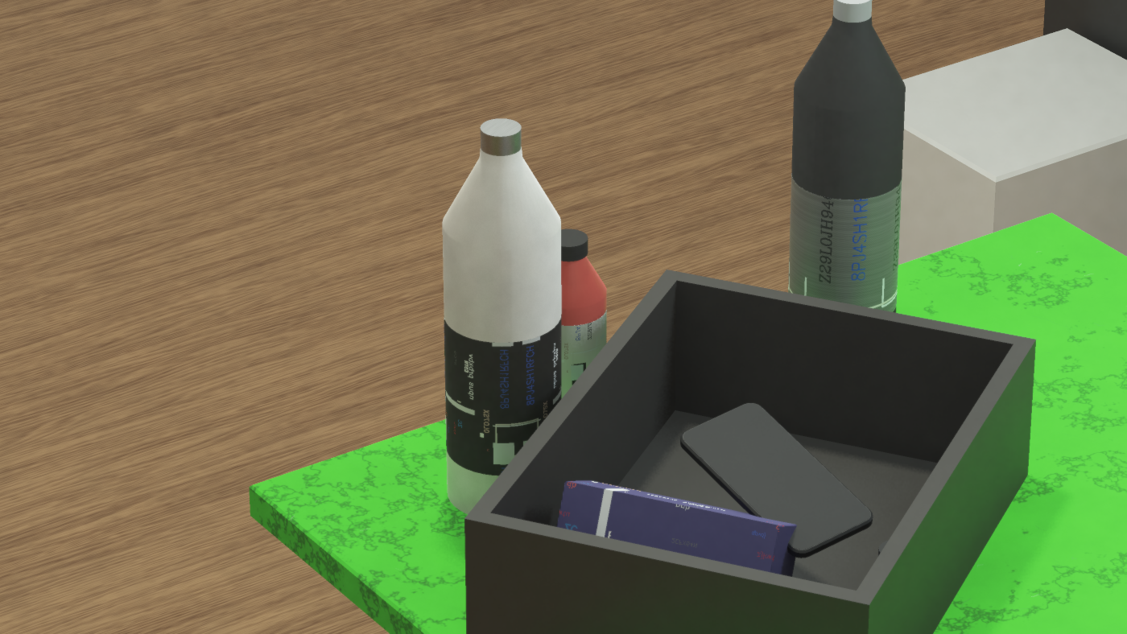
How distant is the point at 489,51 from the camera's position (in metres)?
5.347

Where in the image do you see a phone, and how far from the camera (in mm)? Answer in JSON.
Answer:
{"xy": [776, 478], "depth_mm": 3043}

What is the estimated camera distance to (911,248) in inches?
182.72

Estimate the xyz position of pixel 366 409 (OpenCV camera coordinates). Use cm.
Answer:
(-21.4, 10.0, 455.1)

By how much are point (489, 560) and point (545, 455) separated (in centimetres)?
11.8

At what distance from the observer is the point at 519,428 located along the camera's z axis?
313.5 centimetres

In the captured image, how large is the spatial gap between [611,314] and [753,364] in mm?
1477

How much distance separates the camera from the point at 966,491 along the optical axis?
305.1 centimetres

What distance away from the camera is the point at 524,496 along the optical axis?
301.5cm

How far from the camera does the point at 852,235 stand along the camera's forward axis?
130.47 inches

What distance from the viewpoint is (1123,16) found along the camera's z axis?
15.559 feet

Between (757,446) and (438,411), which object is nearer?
(757,446)

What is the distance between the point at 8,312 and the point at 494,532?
189.9 cm

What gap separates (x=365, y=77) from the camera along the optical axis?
5.281 metres

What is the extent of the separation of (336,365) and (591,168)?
0.560 meters

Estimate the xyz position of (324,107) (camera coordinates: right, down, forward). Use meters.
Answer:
(-0.297, -0.261, 5.206)

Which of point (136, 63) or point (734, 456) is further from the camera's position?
point (136, 63)
